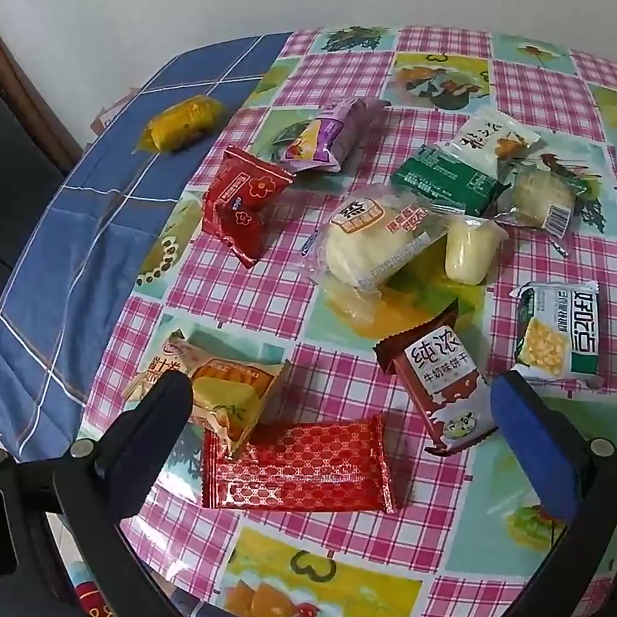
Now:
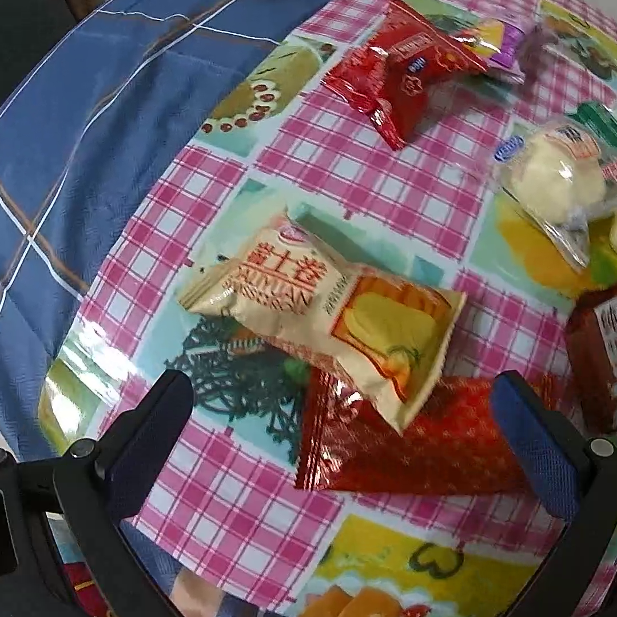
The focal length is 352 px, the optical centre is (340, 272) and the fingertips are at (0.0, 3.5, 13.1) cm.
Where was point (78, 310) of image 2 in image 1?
[84, 412]
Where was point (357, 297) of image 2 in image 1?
[195, 381]
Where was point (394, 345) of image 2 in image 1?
[216, 405]
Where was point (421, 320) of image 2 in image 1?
[241, 389]
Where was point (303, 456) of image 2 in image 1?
[206, 485]
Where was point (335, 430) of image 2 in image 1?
[220, 466]
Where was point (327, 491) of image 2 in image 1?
[227, 509]
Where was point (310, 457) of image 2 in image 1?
[211, 486]
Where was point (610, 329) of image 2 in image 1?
[425, 362]
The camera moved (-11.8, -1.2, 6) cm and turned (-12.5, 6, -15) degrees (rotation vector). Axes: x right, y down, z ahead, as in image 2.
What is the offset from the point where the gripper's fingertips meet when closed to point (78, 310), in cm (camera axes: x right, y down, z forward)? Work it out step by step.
Match in image 1: (84, 412)
Lens distortion: too large to triangulate
Depth ~ 15.6 cm
Right of the camera ~ -14.7 cm
Down from the camera ~ 2.1 cm
Offset = (right, down, depth) - fingertips = (-14.7, 2.1, 15.6) - (0.0, 3.5, 13.1) = (-14.7, -1.4, 2.5) cm
Between the fingers? no
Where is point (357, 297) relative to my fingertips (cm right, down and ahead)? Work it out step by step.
Match in image 1: (195, 381)
Lens distortion: too large to triangulate
Depth ~ 12.2 cm
Right of the camera = (x - centre x) * depth / focal length = (357 - 340) * 12.2 / 352 = 0.6 cm
Down from the camera = (y - centre y) * depth / focal length = (297 - 272) * 12.2 / 352 = 0.9 cm
Offset = (right, down, depth) - fingertips = (0.6, 0.9, 12.2) - (0.0, 3.5, 13.1) = (0.6, -2.6, -0.9) cm
Between the fingers? no
